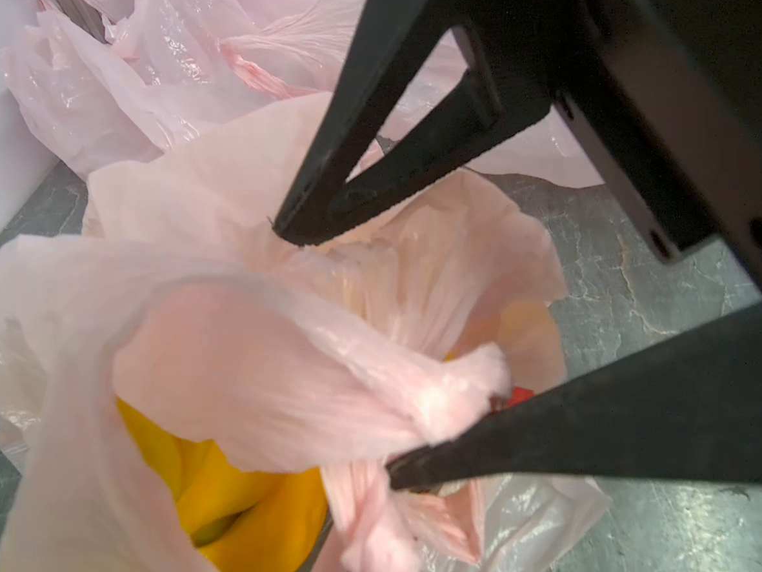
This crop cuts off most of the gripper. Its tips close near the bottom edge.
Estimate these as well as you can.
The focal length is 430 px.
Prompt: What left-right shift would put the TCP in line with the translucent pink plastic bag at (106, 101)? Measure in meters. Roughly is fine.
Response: left: 0.21

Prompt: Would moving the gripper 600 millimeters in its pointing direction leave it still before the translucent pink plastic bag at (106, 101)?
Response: No.

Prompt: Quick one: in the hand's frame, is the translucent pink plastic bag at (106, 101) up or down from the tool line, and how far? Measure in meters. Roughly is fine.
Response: up: 0.08

